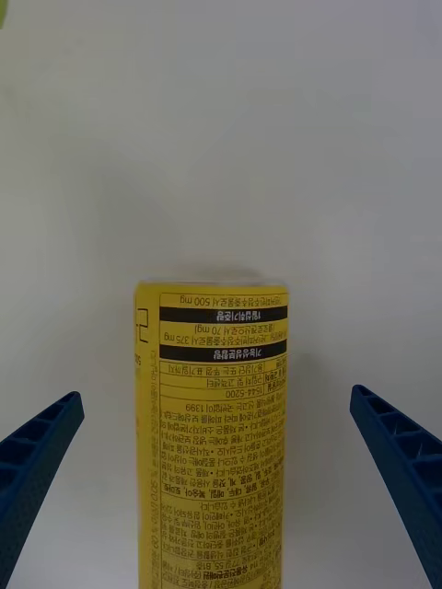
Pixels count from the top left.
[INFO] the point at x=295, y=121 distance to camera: 0.171 m
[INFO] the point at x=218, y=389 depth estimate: 0.123 m
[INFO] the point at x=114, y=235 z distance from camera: 0.185 m
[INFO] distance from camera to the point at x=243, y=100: 0.174 m
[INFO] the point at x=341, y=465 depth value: 0.175 m
